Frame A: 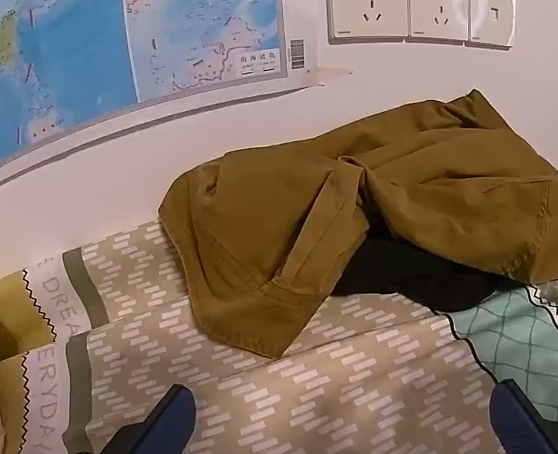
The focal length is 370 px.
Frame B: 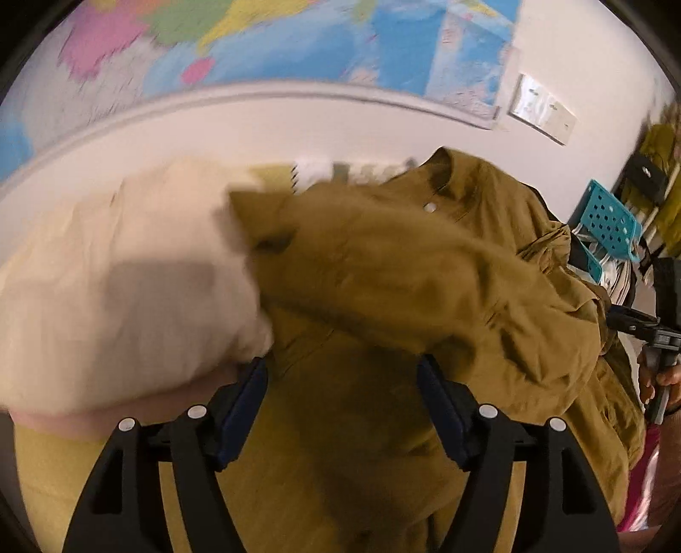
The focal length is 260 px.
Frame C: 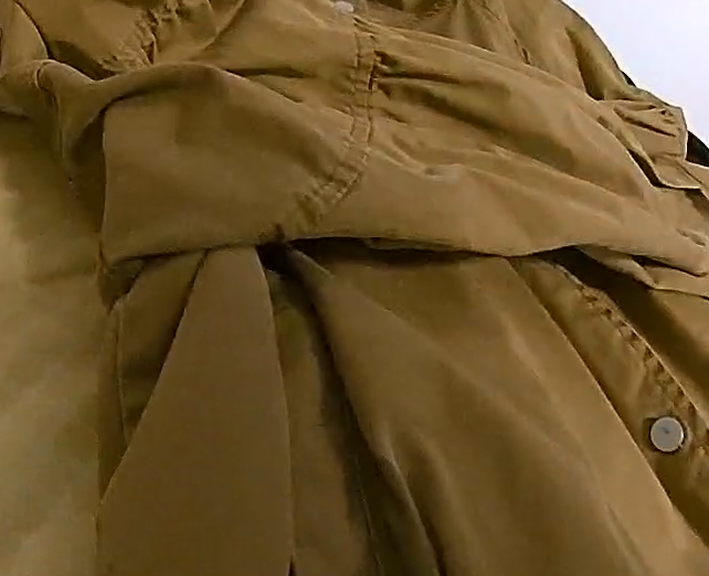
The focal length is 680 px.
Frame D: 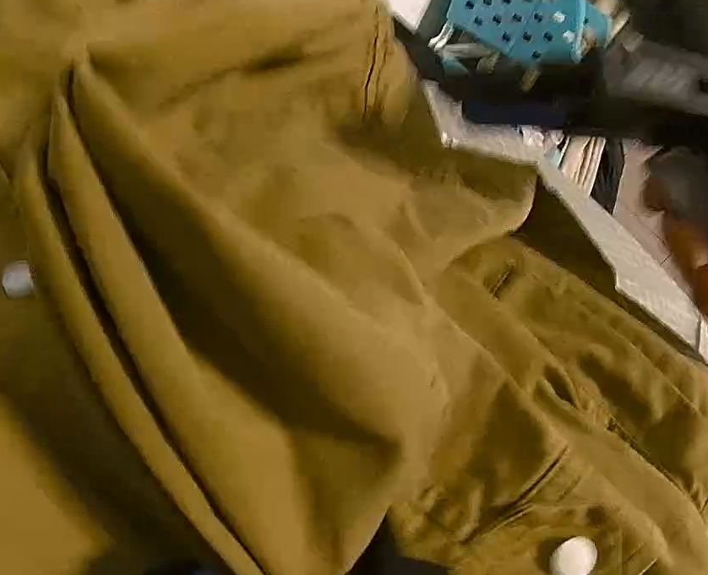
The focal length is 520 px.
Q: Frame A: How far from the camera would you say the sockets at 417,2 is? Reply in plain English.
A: Its depth is about 320 mm.
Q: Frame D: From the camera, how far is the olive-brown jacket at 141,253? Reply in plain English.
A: It's about 101 mm away.
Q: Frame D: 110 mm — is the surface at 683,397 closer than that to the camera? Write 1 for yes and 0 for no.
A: 0
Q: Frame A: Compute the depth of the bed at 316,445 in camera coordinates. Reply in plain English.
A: It's 185 mm away.
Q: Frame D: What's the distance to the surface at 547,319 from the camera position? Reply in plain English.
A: About 187 mm.
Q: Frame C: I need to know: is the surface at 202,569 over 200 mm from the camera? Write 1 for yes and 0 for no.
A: 0
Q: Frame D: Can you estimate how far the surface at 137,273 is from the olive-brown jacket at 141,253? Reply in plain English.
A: 9 mm or so.
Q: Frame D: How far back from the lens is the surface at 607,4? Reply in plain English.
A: 856 mm.
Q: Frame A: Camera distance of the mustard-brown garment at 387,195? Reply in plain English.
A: Maybe 241 mm.
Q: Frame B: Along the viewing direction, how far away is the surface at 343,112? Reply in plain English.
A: Close to 264 mm.
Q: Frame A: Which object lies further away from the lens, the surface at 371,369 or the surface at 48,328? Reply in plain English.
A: The more distant is the surface at 48,328.
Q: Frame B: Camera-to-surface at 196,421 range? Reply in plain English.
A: Depth: 64 mm.
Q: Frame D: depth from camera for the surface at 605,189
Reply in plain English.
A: Maybe 1116 mm.
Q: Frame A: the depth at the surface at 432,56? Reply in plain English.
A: Close to 358 mm.
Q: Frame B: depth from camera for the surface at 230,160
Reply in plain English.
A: Looks like 270 mm.
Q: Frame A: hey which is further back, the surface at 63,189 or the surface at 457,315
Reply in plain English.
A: The surface at 63,189 is the farther one.
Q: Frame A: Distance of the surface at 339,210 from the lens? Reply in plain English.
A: Its depth is about 241 mm.
